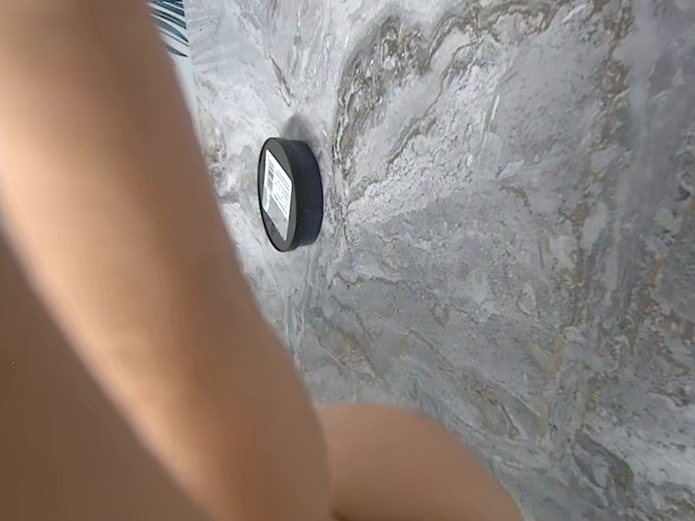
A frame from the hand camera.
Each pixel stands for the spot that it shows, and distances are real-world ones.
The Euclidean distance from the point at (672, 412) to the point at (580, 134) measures 10 centimetres.
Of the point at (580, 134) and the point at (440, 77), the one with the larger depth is the point at (440, 77).
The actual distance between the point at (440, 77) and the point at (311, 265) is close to 19 centimetres.
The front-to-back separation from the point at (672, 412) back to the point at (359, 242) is 17 centimetres.
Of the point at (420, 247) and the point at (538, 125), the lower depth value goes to the point at (538, 125).
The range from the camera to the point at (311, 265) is 40 centimetres.
